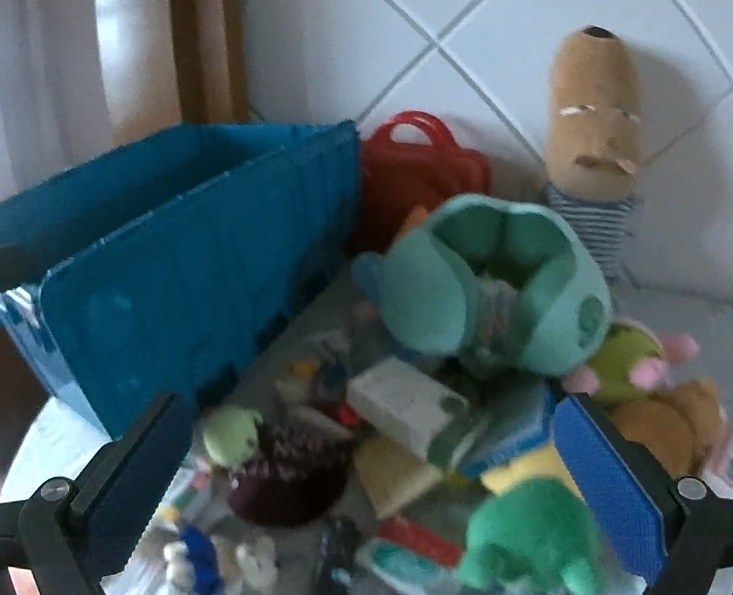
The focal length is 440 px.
**Question:** Tell me the distance from the viewpoint to the scattered toys at (384, 421).
[A] 2.177 metres
[B] 0.453 metres
[C] 0.993 metres
**Answer:** [B] 0.453 metres

**Question:** Tell me the distance from the viewpoint to the surface at (260, 3).
[A] 0.380 metres
[B] 0.802 metres
[C] 0.552 metres
**Answer:** [B] 0.802 metres

**Question:** Tell me the distance from the viewpoint to the surface at (399, 582).
[A] 0.366 metres
[B] 0.086 metres
[C] 0.178 metres
**Answer:** [A] 0.366 metres

**Question:** Tell me the distance from the viewpoint to the surface at (502, 414).
[A] 0.262 metres
[B] 0.461 metres
**Answer:** [B] 0.461 metres

**Question:** Tell me the distance from the viewpoint to the surface at (498, 236).
[A] 0.549 metres
[B] 0.341 metres
**Answer:** [A] 0.549 metres

**Question:** Tell me the distance from the viewpoint to the surface at (51, 472).
[A] 0.053 metres
[B] 0.457 metres
[C] 0.109 metres
[D] 0.223 metres
**Answer:** [B] 0.457 metres

